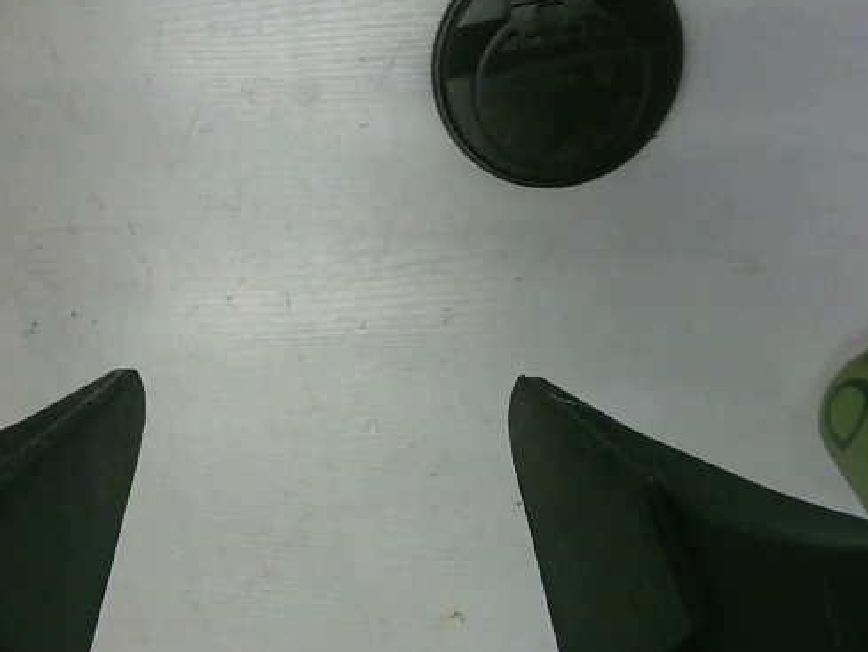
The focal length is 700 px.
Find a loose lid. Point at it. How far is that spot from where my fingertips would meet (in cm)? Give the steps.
Where the fingertips would meet: at (323, 391), depth ≈ 14.9 cm
Loose lid: at (560, 63), depth ≈ 24.8 cm
Ahead = object depth - fingertip depth = 24.8 - 14.9 = 9.9 cm
Right of the fingertips ≈ 8.2 cm
Down from the fingertips ≈ -10.4 cm
Total distance = sqrt(ahead^2 + right^2 + down^2) = sqrt(9.9^2 + 8.2^2 + (-10.4)^2) = 16.5 cm
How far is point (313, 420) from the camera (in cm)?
33.8
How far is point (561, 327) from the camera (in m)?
0.30
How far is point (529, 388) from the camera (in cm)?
13.4
